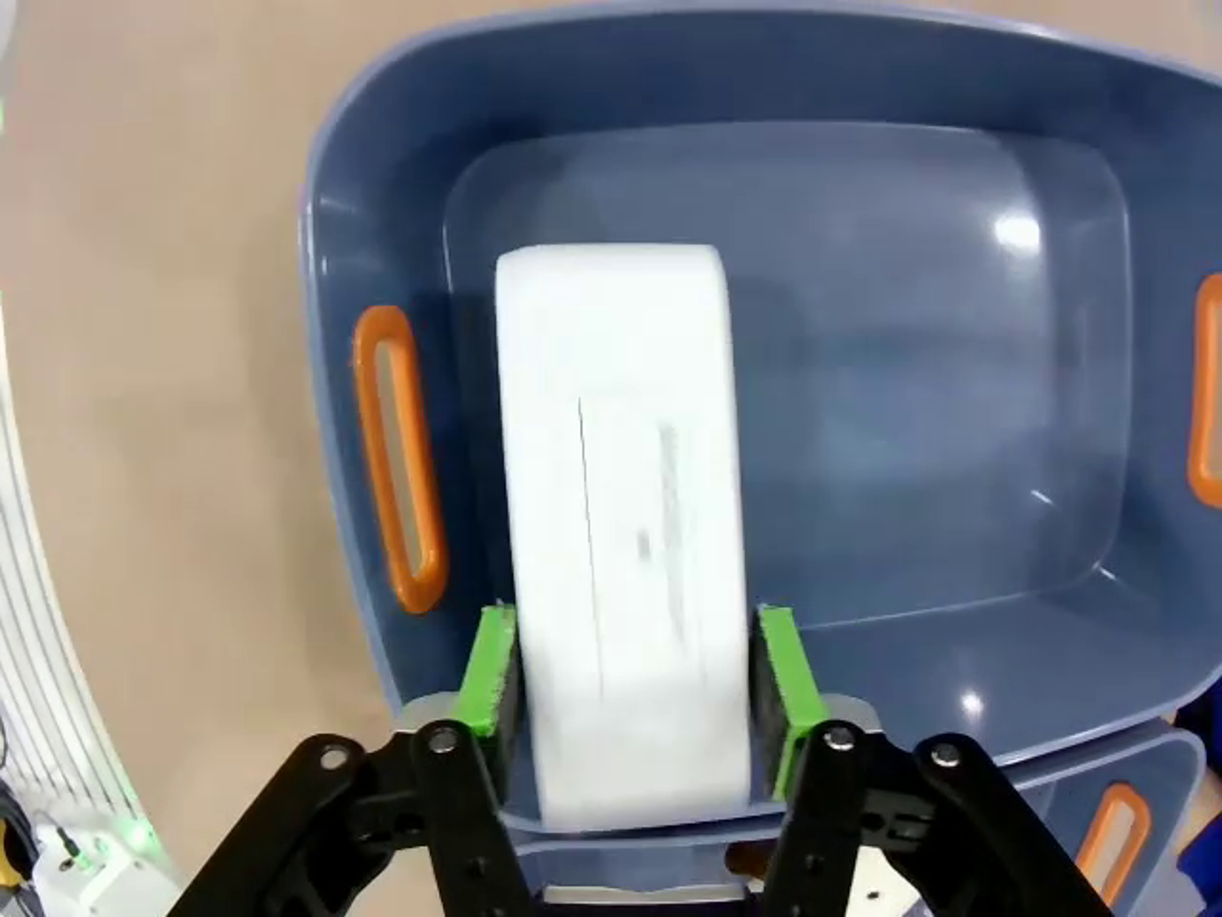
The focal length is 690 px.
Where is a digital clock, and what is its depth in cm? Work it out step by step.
Location: (623, 516)
Edges: (510, 541), (742, 528)
Apparent span = sqrt((742 - 510)**2 + (541 - 528)**2) = 232 px
Real span ~ 4.5 cm
Distance = focal length * real span / apparent span = 690 * 4.5 / 232 = 13.4 cm
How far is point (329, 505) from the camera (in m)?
0.252
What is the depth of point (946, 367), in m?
0.227
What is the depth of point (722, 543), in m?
0.132
